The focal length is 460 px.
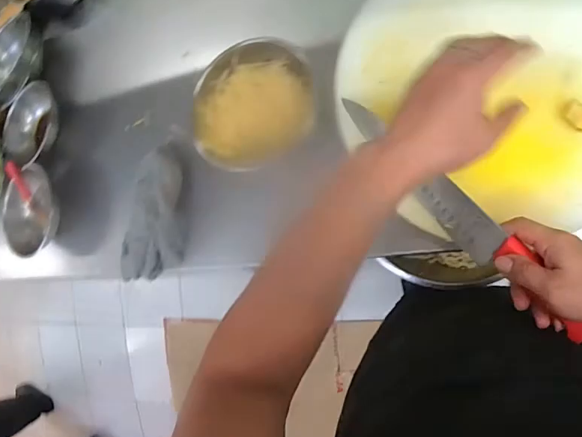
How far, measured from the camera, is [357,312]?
53.88 inches

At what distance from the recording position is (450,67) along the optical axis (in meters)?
0.345

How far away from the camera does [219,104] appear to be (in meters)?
0.594

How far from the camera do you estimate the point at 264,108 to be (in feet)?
1.870

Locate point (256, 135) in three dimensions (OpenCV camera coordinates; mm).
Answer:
(-46, -103, 580)

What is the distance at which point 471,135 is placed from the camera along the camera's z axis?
334 mm

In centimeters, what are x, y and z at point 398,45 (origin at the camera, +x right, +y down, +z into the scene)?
(11.0, -19.3, 47.9)

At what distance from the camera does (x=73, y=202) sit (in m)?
0.767

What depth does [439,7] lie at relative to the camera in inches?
18.32

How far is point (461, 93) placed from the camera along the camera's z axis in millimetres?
333

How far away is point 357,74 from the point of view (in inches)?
19.33
